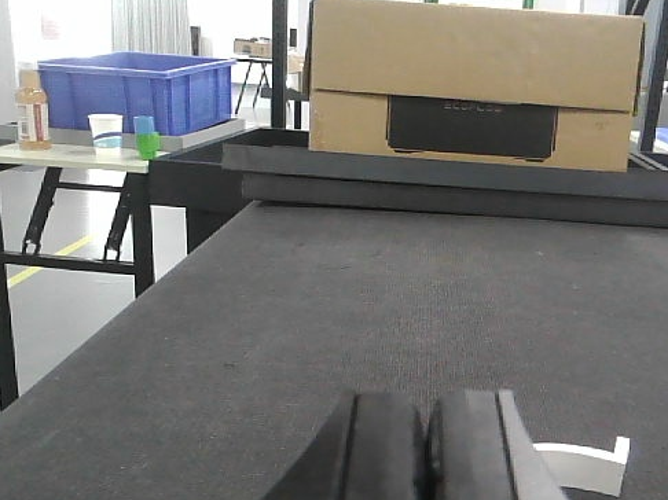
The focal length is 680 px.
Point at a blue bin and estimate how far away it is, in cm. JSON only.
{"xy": [134, 89], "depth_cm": 151.8}
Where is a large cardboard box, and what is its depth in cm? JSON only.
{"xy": [473, 81], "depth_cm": 95.3}
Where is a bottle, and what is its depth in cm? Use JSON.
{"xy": [33, 109], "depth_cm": 142.6}
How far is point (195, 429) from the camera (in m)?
0.424
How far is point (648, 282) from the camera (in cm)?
74.0
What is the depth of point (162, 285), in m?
0.663
